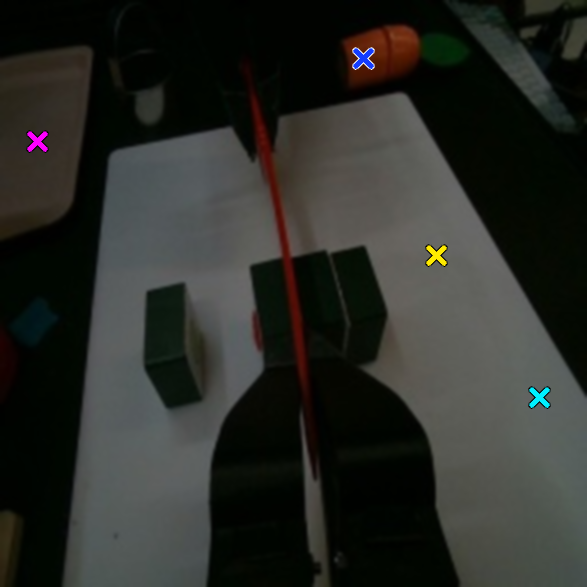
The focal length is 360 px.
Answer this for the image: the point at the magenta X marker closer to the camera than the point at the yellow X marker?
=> no
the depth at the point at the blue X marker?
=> 0.339 metres
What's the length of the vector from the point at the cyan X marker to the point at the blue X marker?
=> 0.267 metres
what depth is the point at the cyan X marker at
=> 0.196 metres
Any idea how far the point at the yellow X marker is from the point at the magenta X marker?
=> 0.365 metres
